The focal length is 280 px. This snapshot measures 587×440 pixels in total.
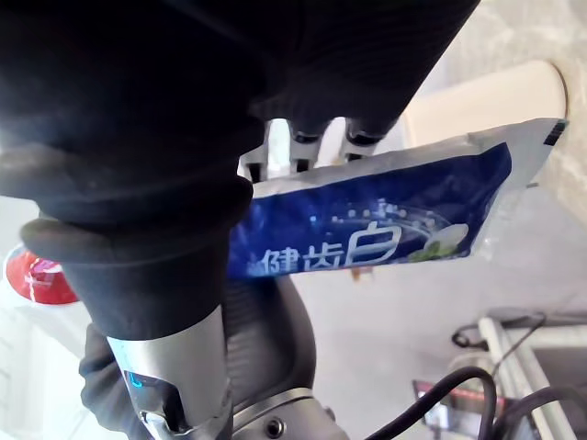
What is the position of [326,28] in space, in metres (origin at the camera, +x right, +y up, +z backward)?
(0.006, 0.033, -0.049)

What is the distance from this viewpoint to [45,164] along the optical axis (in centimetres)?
4.2

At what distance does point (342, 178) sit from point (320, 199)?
0.012m

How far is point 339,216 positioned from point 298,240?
21mm

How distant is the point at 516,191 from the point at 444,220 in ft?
0.113

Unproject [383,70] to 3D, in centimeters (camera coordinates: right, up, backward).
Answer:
(2.1, 3.4, -6.6)

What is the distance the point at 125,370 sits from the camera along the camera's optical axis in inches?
3.13

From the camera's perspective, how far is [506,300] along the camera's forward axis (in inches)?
32.18

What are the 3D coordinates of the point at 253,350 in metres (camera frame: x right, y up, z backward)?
(-0.020, -0.065, -0.136)

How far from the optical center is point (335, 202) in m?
0.118

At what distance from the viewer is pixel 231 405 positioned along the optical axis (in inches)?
4.07

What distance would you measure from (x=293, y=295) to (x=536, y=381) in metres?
0.837

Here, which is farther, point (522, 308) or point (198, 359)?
point (522, 308)

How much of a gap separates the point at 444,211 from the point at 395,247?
0.026 metres

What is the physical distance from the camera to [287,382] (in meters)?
0.132

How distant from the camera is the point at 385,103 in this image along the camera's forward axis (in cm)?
8.0

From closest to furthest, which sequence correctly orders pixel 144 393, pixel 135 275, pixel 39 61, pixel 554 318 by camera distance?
1. pixel 39 61
2. pixel 135 275
3. pixel 144 393
4. pixel 554 318

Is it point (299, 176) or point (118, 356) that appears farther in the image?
point (299, 176)

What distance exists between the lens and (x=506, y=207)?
130mm

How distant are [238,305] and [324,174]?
79mm

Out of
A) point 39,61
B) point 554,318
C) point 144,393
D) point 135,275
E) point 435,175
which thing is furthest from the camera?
point 554,318

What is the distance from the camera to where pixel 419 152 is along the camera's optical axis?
0.376ft
